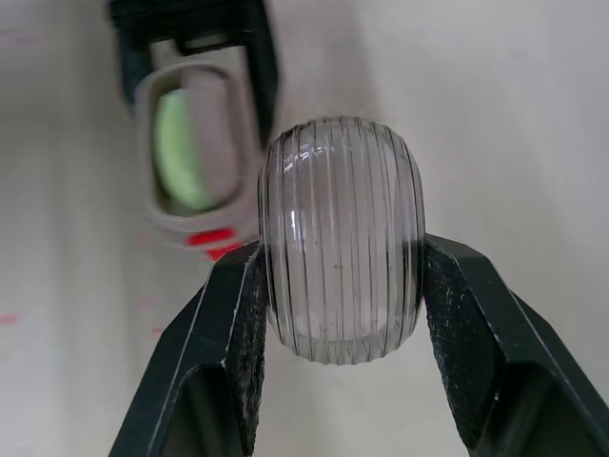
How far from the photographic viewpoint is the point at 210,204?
14.3cm

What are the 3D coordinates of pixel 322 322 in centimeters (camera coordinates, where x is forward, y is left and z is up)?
(9.1, -0.4, -2.3)

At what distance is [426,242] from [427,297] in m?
0.01

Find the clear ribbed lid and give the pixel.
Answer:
(343,238)

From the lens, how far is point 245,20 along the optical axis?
17.6 centimetres

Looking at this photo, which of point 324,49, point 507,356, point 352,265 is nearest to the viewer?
point 507,356

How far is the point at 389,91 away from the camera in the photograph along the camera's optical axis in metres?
0.23

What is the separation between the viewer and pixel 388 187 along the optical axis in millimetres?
90

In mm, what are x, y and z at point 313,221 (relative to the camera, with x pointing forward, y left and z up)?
(87, -2, 2)

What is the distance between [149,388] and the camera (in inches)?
2.22

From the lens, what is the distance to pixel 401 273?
0.294ft

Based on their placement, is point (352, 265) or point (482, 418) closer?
point (482, 418)

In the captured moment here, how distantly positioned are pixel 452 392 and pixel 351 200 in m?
0.05

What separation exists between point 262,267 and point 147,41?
0.489 ft

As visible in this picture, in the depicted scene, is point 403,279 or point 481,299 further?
point 403,279

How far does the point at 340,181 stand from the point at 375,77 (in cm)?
16.7

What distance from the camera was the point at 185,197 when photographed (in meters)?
0.14

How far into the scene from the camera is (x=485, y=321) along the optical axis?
6.1 centimetres
